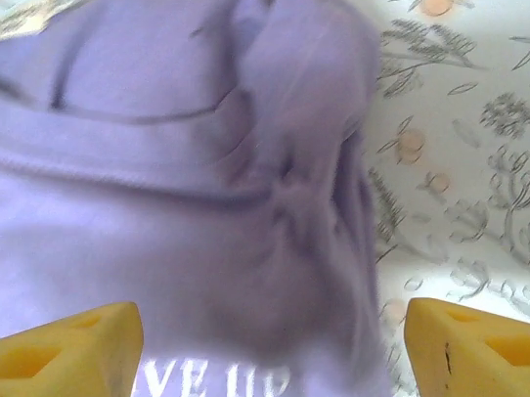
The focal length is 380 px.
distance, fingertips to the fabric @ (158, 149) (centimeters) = 6.6
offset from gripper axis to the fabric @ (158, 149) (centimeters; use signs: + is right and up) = -3.7, +2.5
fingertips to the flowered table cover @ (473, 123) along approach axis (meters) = 0.077
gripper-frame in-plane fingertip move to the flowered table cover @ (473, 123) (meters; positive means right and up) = +0.082, +0.025
